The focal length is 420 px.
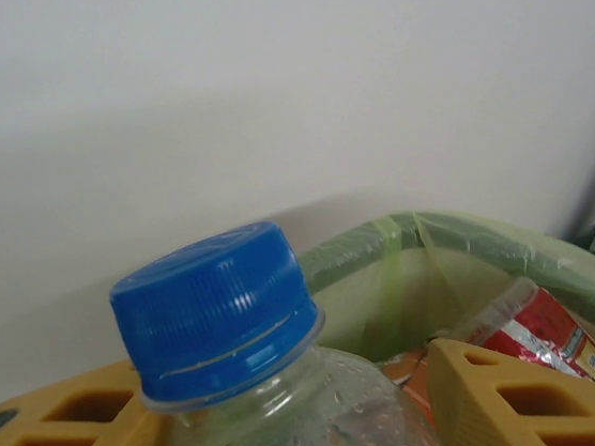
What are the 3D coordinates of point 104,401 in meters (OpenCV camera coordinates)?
(-0.032, 0.030, 0.071)

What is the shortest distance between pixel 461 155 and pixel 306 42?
26.1 centimetres

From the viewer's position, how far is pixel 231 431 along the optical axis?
64 mm

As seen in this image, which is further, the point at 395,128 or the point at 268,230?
the point at 395,128

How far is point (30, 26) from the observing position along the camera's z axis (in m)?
0.23

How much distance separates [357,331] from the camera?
0.30 meters

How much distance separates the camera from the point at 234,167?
351mm

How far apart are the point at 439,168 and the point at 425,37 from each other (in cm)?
16.3

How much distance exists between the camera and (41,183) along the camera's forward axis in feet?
0.94

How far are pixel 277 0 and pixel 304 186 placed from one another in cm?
16.6

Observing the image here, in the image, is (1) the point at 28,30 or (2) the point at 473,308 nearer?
(1) the point at 28,30

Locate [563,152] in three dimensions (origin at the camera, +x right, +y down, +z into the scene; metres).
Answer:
(0.397, -0.105, 0.601)

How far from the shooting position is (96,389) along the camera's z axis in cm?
7.2

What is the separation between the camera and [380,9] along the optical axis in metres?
0.33

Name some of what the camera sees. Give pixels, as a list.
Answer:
- clear blue-capped bottle [229,317]

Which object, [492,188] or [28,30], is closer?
[28,30]

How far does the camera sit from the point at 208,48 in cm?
28.5

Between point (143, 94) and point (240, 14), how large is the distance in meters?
0.09
